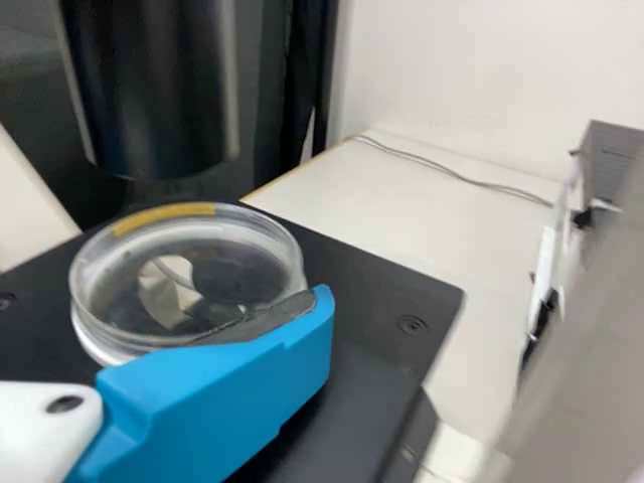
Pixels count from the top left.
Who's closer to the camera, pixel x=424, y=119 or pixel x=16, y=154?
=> pixel x=16, y=154
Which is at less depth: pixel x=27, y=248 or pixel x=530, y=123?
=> pixel x=27, y=248
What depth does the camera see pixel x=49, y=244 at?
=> 233mm
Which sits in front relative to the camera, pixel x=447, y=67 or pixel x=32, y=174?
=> pixel x=32, y=174
